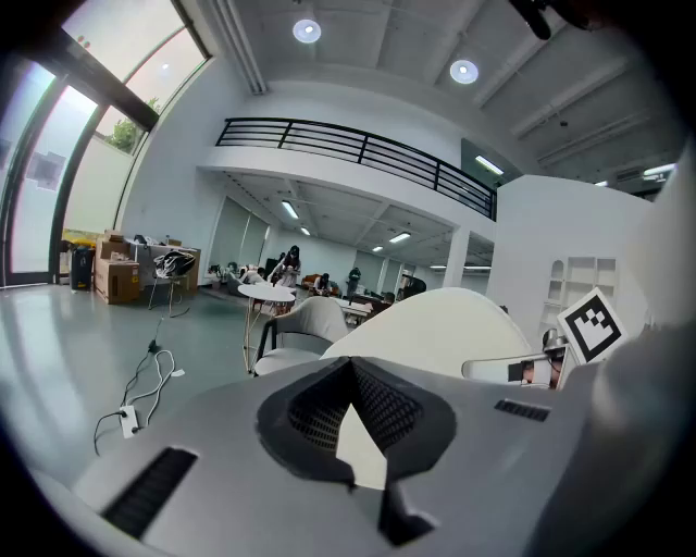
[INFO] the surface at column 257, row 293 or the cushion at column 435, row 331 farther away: The surface at column 257, row 293.
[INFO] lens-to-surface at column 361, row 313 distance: 2.6 m.
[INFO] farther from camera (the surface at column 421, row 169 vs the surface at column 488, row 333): The surface at column 421, row 169.
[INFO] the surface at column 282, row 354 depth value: 0.9 m.
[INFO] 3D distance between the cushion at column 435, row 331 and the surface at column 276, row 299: 1.2 m.
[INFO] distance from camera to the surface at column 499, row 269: 2.5 m.
